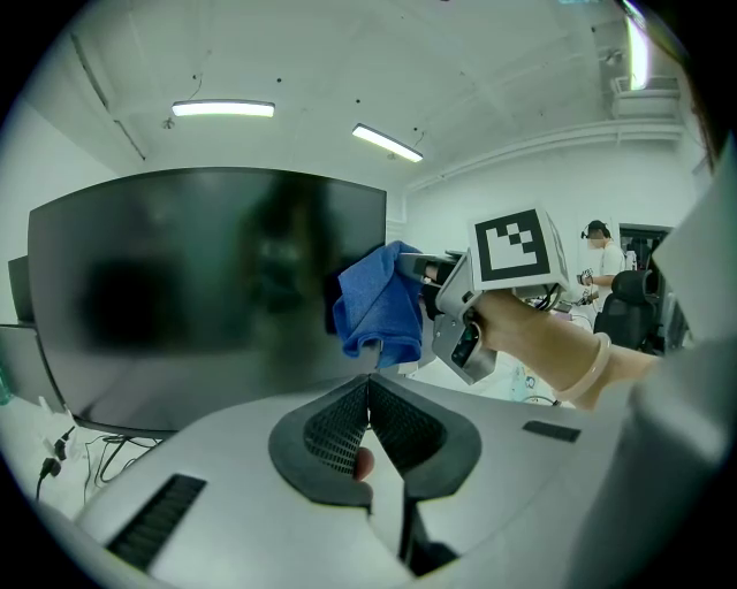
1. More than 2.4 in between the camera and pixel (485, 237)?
yep
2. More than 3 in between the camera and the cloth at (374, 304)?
yep
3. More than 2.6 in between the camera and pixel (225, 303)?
yep
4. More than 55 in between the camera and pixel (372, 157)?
yep
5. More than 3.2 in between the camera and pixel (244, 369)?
yep
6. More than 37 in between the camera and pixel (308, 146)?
yep
